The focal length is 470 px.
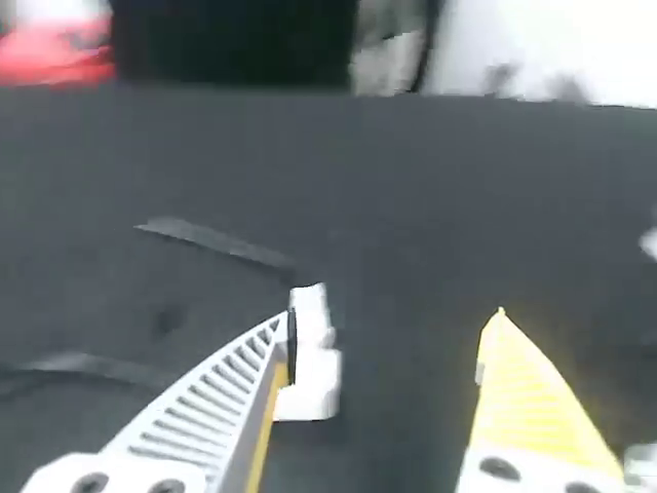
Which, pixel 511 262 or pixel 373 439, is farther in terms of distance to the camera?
pixel 511 262

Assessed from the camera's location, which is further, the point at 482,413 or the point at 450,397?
the point at 450,397

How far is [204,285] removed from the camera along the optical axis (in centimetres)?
27.4

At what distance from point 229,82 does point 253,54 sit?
0.147 feet

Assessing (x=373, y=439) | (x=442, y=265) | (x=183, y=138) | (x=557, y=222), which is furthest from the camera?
(x=183, y=138)

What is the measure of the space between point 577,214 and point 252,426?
1.053 ft

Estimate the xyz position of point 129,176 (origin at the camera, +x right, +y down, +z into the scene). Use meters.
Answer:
(-0.135, -0.046, 0.336)

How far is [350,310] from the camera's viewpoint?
268mm

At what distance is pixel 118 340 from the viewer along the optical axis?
246 millimetres

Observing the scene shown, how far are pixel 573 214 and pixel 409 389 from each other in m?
0.19

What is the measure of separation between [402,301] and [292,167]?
0.457ft

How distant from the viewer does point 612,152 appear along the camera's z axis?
38.9 centimetres

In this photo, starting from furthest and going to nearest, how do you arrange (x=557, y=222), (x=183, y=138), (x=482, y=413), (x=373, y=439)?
(x=183, y=138), (x=557, y=222), (x=373, y=439), (x=482, y=413)

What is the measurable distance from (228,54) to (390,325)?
1.368ft

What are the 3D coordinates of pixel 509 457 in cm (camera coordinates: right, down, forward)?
(3.0, 3.4, 7.3)

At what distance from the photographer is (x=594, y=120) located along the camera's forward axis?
1.380ft

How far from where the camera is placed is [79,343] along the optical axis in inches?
9.60

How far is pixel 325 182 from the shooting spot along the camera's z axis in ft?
1.13

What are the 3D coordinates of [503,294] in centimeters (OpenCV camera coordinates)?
(11.2, 3.2, 28.3)

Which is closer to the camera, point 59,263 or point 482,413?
point 482,413

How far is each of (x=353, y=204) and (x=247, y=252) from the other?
0.278 feet

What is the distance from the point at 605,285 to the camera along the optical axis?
292 mm

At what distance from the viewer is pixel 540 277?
0.962 feet
